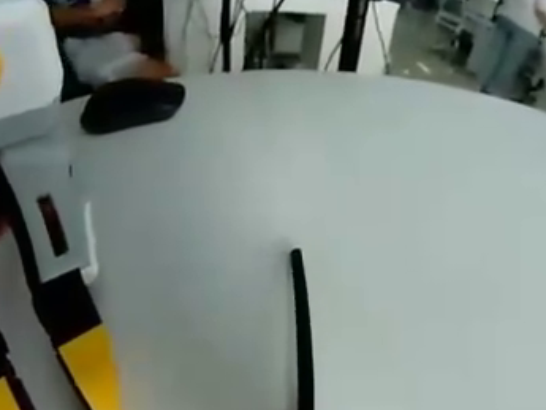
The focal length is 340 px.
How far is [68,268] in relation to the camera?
106 millimetres

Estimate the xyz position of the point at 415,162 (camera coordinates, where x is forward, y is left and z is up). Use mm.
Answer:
(255, -114, 38)

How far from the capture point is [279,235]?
0.611ft

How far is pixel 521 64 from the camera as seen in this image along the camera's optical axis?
2298mm

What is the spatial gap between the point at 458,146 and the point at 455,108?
0.359 ft

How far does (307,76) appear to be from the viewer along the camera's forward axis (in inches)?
14.80

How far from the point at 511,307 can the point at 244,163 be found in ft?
0.652

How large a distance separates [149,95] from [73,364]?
0.775ft

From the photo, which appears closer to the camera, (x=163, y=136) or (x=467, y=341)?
(x=467, y=341)

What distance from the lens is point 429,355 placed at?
0.438 ft

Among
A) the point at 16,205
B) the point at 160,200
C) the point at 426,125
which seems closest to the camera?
the point at 16,205

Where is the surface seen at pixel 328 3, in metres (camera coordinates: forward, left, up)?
(1.391, -0.241, 0.984)

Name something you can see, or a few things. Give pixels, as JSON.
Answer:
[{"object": "cable", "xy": [299, 339]}]

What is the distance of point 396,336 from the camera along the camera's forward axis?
141mm

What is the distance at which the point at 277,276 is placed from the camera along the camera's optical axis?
0.165 m

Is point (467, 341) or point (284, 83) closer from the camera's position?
point (467, 341)

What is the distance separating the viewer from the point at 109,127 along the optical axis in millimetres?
264

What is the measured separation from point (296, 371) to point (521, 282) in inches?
6.23
